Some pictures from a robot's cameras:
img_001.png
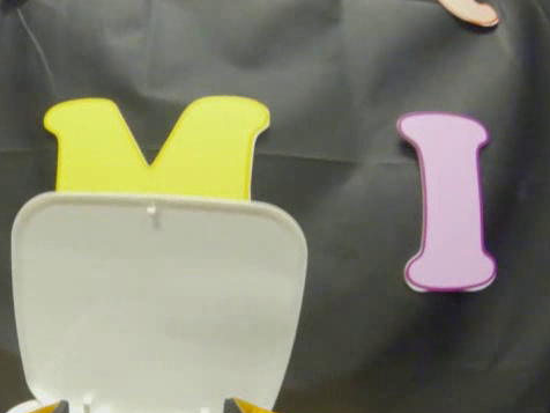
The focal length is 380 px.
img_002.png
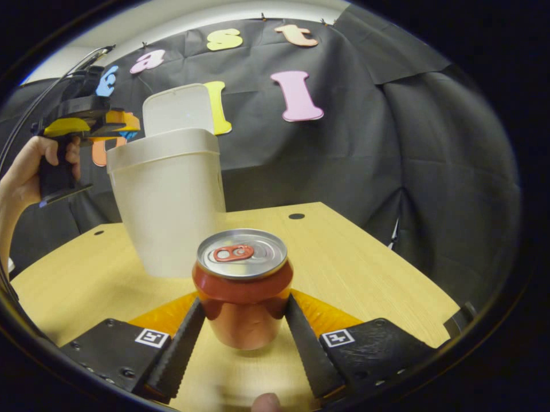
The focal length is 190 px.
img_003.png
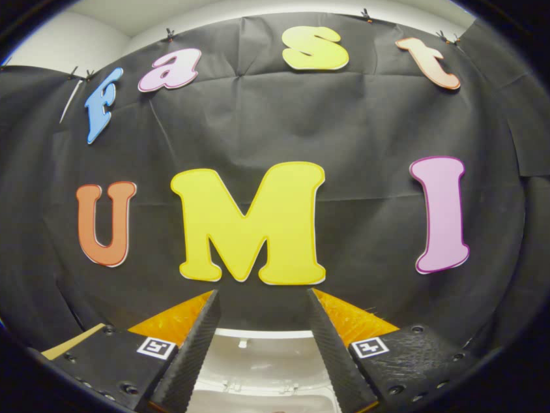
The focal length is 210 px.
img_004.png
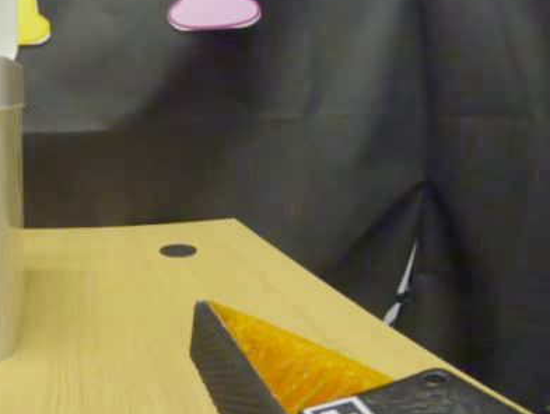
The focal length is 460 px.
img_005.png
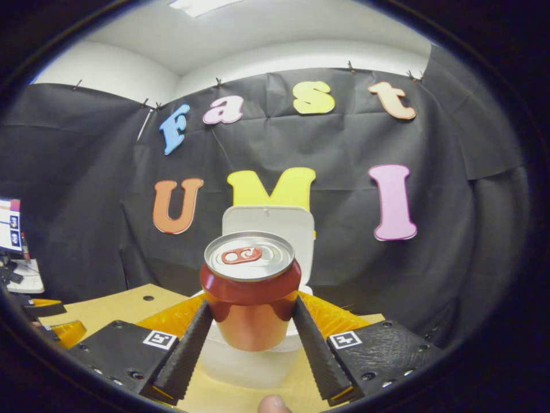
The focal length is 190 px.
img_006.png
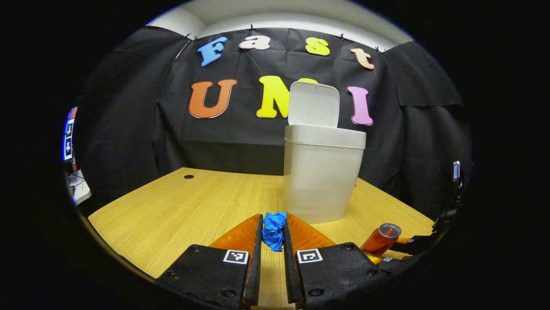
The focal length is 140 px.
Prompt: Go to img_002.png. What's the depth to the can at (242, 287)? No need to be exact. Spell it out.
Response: nine centimetres

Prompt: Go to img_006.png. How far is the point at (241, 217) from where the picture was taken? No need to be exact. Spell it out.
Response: thirty-three centimetres

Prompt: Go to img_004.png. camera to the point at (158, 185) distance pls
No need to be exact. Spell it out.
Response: seventy-eight centimetres

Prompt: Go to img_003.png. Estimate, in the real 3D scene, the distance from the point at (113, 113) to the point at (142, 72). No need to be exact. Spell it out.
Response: twenty-one centimetres

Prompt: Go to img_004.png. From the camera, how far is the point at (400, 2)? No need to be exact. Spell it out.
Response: eighty centimetres

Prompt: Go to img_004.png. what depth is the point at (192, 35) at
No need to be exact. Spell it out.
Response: seventy-one centimetres

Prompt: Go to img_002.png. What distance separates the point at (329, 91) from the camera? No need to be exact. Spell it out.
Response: sixty-one centimetres

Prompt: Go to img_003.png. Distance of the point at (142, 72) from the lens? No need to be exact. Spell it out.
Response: forty-nine centimetres

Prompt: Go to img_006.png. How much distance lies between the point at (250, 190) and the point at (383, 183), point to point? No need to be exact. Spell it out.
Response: eighty-four centimetres

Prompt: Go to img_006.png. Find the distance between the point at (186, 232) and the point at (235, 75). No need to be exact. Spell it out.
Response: eighty-six centimetres

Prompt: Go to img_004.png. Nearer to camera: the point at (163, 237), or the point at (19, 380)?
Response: the point at (19, 380)

